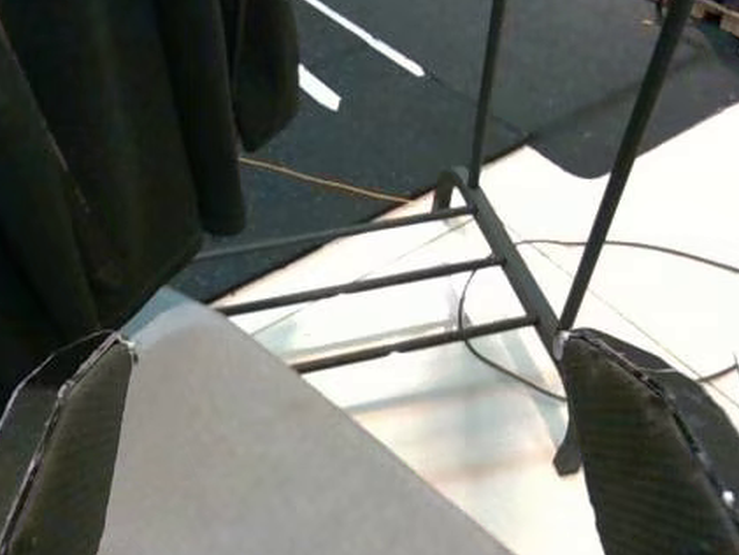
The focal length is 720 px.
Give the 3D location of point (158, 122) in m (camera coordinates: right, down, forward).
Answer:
(-0.155, -0.115, 0.521)

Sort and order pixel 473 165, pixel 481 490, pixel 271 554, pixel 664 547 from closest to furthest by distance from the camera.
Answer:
1. pixel 664 547
2. pixel 271 554
3. pixel 481 490
4. pixel 473 165

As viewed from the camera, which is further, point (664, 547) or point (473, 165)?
point (473, 165)

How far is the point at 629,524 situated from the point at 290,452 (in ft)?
1.415

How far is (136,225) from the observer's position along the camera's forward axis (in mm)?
529

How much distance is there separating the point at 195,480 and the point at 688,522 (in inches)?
17.35

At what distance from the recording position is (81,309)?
49.6cm

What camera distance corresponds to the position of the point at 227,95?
1.830 ft

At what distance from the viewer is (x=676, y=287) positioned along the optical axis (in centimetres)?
111.1

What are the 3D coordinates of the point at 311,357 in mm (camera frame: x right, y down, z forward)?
(-81, 110, 1000)

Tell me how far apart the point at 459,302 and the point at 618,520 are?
3.281 feet

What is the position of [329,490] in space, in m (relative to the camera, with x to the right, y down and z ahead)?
(-0.027, 0.142, 0.480)

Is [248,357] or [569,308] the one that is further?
[569,308]

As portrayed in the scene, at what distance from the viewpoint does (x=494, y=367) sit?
1.005 meters

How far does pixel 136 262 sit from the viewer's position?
54.5cm

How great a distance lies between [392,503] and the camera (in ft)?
1.566

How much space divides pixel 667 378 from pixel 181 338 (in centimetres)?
53.2

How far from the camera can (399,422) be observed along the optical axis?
0.937 meters

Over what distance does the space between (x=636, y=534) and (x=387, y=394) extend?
2.922 ft

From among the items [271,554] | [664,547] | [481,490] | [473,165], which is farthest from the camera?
[473,165]

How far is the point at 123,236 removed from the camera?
1.706ft

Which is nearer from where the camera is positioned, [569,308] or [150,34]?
[150,34]

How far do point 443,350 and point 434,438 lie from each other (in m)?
0.146
